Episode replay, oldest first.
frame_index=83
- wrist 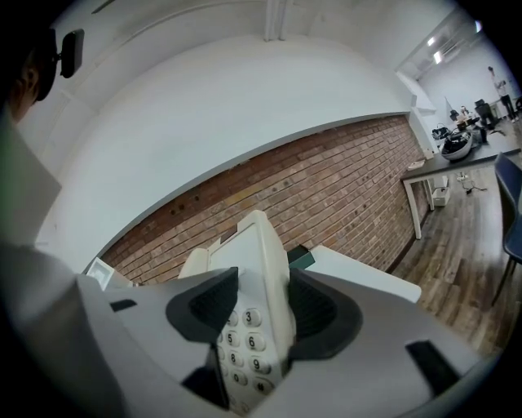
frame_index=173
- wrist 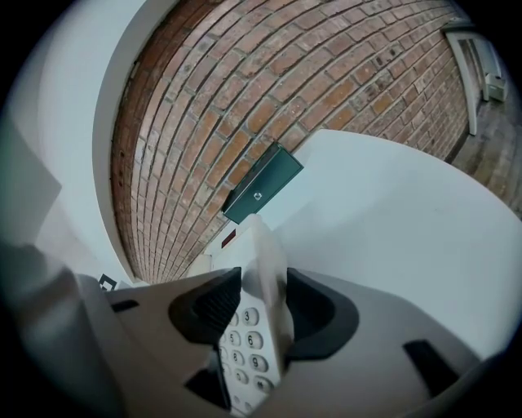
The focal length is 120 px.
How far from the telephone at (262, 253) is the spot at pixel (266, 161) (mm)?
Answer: 233
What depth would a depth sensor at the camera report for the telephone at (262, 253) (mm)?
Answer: 104
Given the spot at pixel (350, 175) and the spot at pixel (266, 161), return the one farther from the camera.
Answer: spot at pixel (266, 161)
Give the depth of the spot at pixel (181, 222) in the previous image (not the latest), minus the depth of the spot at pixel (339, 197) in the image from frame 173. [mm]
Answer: 552
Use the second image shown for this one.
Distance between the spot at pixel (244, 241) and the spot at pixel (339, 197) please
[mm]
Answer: 134
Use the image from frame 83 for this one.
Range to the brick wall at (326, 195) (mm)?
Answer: 778
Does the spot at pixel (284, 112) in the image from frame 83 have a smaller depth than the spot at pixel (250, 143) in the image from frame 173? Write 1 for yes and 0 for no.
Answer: 0
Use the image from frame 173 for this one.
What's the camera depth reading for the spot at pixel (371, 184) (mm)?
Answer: 118
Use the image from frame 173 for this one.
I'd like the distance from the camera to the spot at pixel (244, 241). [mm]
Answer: 117
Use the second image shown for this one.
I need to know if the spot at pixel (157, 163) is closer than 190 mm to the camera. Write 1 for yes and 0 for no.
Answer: 0
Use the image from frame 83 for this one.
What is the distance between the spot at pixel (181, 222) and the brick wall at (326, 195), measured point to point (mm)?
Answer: 970
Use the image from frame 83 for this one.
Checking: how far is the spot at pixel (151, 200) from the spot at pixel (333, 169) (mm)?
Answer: 1191
